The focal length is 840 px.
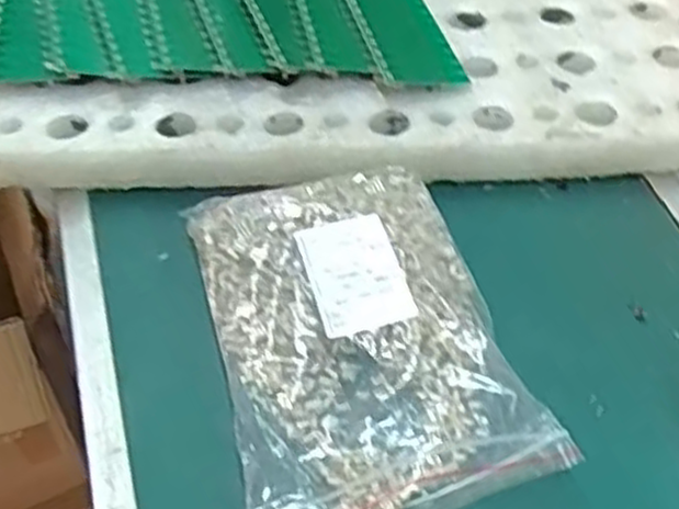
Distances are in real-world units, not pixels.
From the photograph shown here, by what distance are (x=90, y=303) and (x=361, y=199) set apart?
0.171m

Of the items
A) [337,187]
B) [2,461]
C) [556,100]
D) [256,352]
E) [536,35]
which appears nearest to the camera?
[256,352]

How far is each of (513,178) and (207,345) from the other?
24.1 cm

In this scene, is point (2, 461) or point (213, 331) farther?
point (2, 461)

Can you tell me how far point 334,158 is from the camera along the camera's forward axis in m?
0.568

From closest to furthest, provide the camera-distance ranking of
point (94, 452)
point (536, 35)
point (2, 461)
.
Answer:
point (94, 452) → point (536, 35) → point (2, 461)

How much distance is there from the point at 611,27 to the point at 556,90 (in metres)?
0.102

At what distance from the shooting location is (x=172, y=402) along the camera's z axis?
460 mm

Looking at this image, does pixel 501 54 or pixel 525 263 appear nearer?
pixel 525 263

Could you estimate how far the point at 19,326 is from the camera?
0.911 meters

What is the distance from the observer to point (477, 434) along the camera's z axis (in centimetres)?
42.6

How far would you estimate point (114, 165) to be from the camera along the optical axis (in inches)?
22.07

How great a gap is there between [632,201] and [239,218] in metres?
0.267

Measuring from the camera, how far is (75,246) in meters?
0.515

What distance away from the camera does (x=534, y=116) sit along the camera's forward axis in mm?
585

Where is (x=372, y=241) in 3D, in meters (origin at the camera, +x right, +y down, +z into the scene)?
(0.019, -0.006, 0.485)

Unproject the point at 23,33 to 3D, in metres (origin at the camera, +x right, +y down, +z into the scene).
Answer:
(-0.227, -0.156, 0.641)

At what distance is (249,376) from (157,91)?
23.5 cm

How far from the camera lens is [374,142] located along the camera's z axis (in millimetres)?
576

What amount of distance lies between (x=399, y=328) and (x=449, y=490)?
0.090 m

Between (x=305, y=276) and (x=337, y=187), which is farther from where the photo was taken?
(x=337, y=187)

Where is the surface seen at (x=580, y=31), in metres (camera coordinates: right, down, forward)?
(0.183, -0.167, 0.660)

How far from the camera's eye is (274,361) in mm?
459
